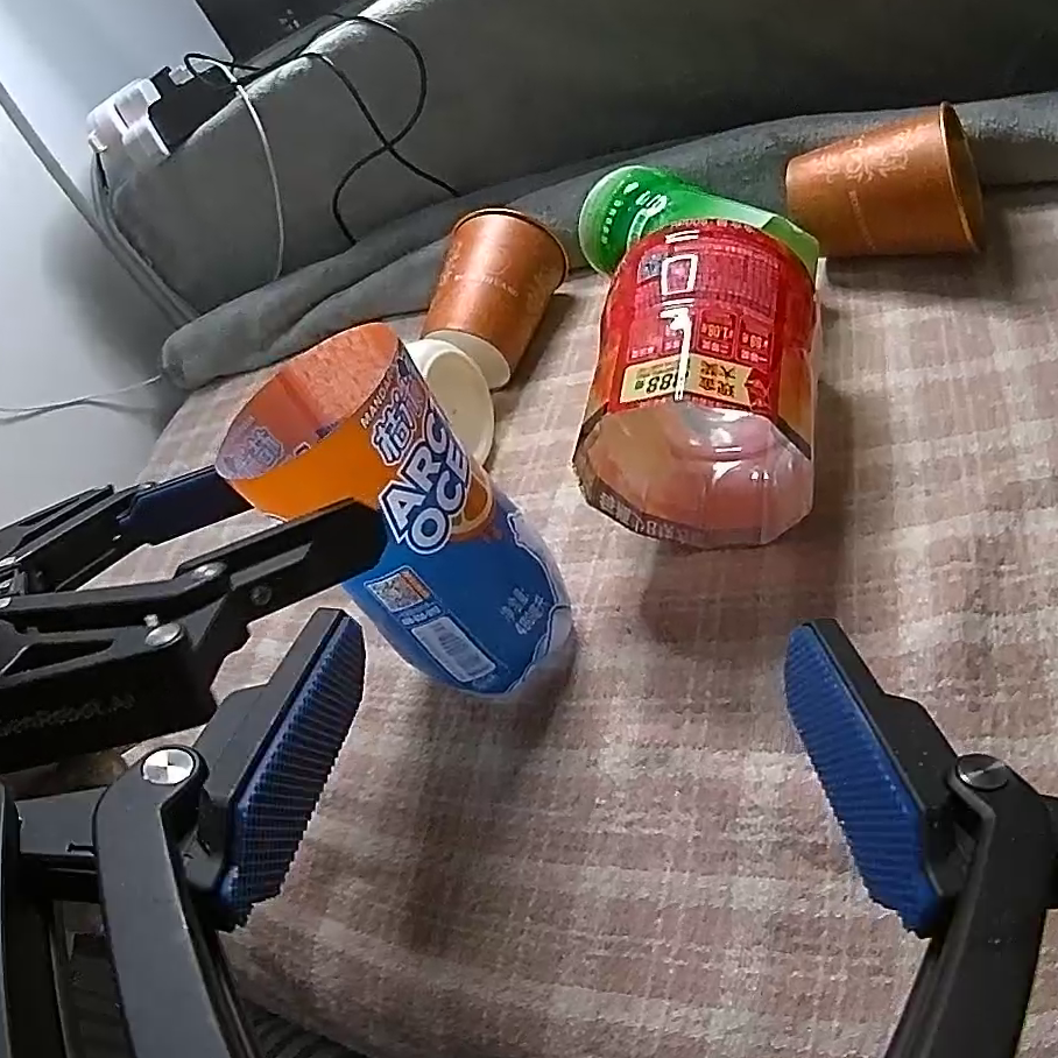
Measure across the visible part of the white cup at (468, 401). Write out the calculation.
Actual size: about 5.9 cm
Opposite edges: (431, 337), (492, 442)
Size in pixels = sqrt((492 - 431)^2 + (442 - 337)^2) = 121 px
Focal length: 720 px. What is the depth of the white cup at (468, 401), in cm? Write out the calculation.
Depth = focal length * actual size / size in pixels = 720 * 5.9 / 121 = 35.1 cm
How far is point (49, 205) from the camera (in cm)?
54.1
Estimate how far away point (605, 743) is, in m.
0.218
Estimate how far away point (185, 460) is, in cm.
52.2
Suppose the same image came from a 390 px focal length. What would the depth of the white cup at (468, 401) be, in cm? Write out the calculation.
Depth = focal length * actual size / size in pixels = 390 * 5.9 / 121 = 19.0 cm
